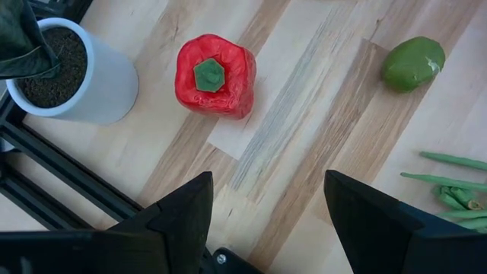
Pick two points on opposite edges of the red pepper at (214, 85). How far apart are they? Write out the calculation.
Actual size ≈ 6.3 cm
Edges: (212, 112), (219, 37)
Size in the image = √((219 − 212)² + (112 − 37)²) = 75 px
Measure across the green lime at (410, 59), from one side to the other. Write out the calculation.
Actual size ≈ 4.2 cm
Edges: (401, 44), (424, 83)
Size in the image = √((424 − 401)² + (83 − 44)²) = 45 px
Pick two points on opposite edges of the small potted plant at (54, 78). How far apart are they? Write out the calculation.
Actual size ≈ 9.1 cm
Edges: (37, 115), (79, 26)
Size in the image = √((79 − 37)² + (115 − 26)²) = 98 px
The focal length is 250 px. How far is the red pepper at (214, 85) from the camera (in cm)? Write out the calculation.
Depth = focal length × actual size ÷ size in the image = 250 × 6.3 ÷ 75 = 21.0 cm
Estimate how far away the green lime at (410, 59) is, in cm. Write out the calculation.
Depth = focal length × actual size ÷ size in the image = 250 × 4.2 ÷ 45 = 23.3 cm
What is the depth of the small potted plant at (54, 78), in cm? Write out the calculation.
Depth = focal length × actual size ÷ size in the image = 250 × 9.1 ÷ 98 = 23.2 cm
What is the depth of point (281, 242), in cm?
26.0
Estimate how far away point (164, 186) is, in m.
0.28
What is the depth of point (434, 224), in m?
0.06
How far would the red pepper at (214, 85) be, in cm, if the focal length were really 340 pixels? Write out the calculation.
Depth = focal length × actual size ÷ size in the image = 340 × 6.3 ÷ 75 = 28.6 cm
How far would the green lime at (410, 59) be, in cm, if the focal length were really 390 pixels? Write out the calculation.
Depth = focal length × actual size ÷ size in the image = 390 × 4.2 ÷ 45 = 36.4 cm
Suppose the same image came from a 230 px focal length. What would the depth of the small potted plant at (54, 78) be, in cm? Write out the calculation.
Depth = focal length × actual size ÷ size in the image = 230 × 9.1 ÷ 98 = 21.4 cm
